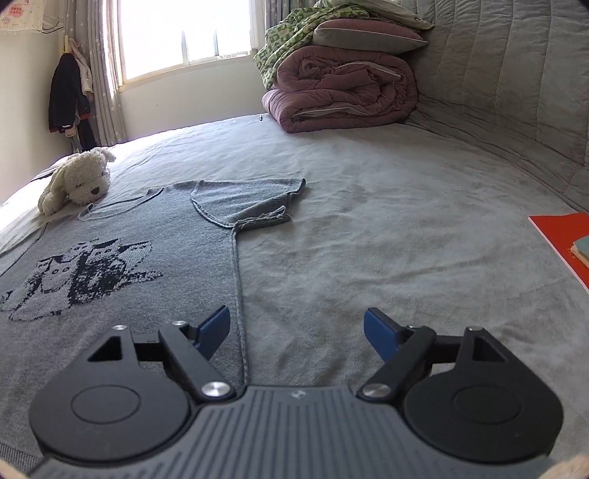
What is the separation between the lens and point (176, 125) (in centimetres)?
216.9

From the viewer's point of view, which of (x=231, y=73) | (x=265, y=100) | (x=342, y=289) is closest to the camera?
(x=342, y=289)

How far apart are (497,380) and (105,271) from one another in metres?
0.338

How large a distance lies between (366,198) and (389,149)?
27.1 cm

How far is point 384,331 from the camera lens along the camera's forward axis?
0.104m

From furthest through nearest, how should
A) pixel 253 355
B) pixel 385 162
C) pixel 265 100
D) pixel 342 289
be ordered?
pixel 265 100 → pixel 385 162 → pixel 342 289 → pixel 253 355

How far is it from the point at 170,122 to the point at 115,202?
2.148 metres

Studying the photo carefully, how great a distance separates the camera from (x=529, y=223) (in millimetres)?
272

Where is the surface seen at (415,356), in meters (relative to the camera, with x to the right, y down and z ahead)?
(0.035, 0.033, 0.070)

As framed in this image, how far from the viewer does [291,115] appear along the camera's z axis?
0.799m

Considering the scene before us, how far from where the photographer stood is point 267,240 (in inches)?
11.56

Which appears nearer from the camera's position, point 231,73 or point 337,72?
point 337,72

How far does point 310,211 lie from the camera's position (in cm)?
34.2

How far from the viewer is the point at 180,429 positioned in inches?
1.65

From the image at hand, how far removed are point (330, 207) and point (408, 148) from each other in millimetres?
348

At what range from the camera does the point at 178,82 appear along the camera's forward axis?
197.5cm

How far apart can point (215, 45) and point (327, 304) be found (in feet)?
8.858

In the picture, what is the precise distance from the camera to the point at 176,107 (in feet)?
6.845

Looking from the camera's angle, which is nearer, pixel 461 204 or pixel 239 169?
pixel 461 204

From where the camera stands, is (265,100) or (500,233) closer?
(500,233)

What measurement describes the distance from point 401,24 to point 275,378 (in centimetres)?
110.2

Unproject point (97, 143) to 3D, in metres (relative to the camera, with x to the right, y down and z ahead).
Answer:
(-1.890, -0.954, 1.964)

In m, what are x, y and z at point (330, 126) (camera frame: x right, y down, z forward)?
(0.109, -0.382, 0.825)
